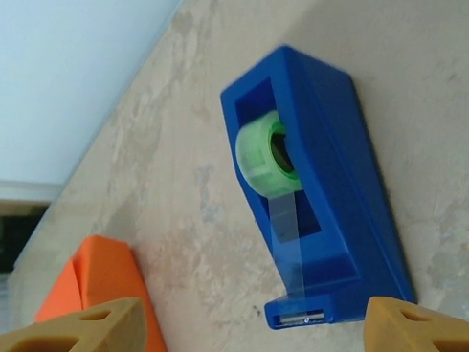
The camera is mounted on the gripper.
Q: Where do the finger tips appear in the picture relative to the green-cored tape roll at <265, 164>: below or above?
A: below
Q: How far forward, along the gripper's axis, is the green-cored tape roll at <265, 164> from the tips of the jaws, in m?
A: 0.10
